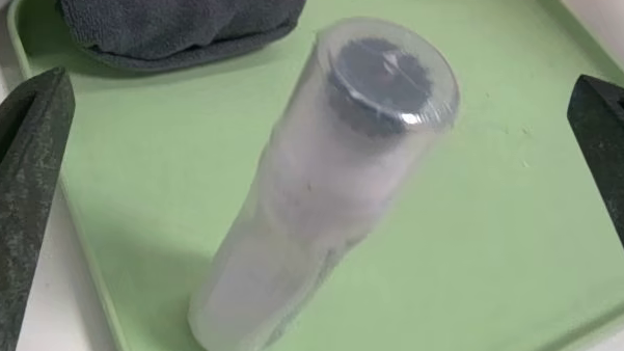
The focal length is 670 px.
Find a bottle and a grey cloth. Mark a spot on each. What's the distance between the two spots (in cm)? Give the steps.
Bottle: pixel (372, 107), depth ≈ 15.6 cm
Grey cloth: pixel (164, 11), depth ≈ 31.6 cm
Offset across the image ≈ 8.6 cm
Depth offset = 31.6 − 15.6 = 16.0 cm
Distance = √(offset across the image² + depth offset²) = √(8.6² + 16.0²) = 18.2 cm
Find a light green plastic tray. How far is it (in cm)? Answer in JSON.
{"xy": [487, 276], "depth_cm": 32.5}
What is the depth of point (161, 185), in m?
0.303
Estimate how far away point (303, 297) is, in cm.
22.0
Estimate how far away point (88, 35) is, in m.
0.301
